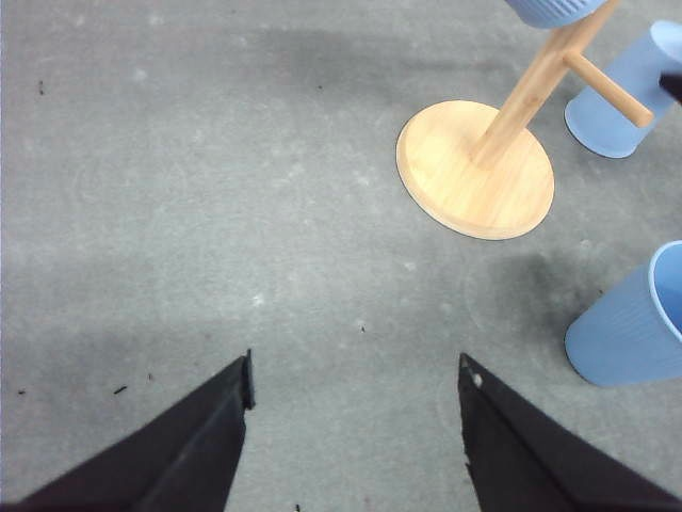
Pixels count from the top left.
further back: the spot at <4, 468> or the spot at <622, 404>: The spot at <622, 404>.
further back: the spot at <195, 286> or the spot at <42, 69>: The spot at <42, 69>.
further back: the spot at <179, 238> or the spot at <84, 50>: The spot at <84, 50>.
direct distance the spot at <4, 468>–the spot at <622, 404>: 41.8 centimetres.
